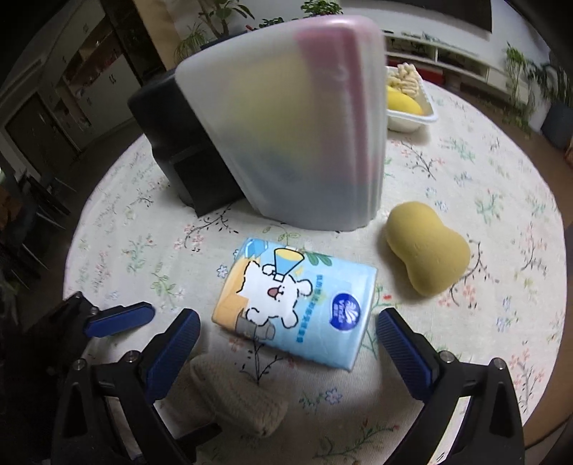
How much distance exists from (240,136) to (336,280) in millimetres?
86

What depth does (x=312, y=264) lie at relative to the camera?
0.108 metres

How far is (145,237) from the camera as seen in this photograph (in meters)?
0.181

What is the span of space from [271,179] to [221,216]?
69mm

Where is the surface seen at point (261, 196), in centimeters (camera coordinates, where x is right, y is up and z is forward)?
(-1.7, 3.3, 13.9)

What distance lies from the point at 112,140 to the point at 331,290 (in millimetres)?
3323

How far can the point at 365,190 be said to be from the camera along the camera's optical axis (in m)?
0.114

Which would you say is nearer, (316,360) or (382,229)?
(316,360)

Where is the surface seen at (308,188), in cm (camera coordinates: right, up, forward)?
(1.2, 3.3, 11.6)

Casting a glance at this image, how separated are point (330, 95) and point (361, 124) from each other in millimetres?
19

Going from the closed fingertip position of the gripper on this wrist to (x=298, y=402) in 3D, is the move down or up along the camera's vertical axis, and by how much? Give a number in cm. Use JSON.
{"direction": "down", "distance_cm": 4.7}

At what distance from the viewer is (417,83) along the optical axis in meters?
0.181

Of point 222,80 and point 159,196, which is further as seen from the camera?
point 159,196

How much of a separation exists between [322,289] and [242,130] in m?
0.086

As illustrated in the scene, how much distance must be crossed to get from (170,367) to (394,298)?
12.1 centimetres

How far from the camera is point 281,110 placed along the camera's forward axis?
80 millimetres

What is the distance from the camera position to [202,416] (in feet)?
0.318

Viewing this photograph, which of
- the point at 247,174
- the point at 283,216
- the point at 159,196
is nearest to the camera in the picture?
the point at 247,174

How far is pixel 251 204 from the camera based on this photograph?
0.158m

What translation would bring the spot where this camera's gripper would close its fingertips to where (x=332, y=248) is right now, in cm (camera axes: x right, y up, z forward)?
(2.8, 3.7, 0.9)

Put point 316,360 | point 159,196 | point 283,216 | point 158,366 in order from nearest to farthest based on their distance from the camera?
point 158,366, point 316,360, point 283,216, point 159,196

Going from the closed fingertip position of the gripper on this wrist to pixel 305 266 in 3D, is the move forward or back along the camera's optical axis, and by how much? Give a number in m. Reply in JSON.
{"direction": "back", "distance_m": 0.021}

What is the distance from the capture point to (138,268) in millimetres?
165

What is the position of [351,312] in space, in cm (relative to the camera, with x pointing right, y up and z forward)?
(2.9, -2.9, 9.3)

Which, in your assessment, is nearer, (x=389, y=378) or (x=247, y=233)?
(x=389, y=378)

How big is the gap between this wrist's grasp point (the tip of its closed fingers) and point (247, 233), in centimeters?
6.2

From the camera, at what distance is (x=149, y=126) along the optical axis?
0.117m
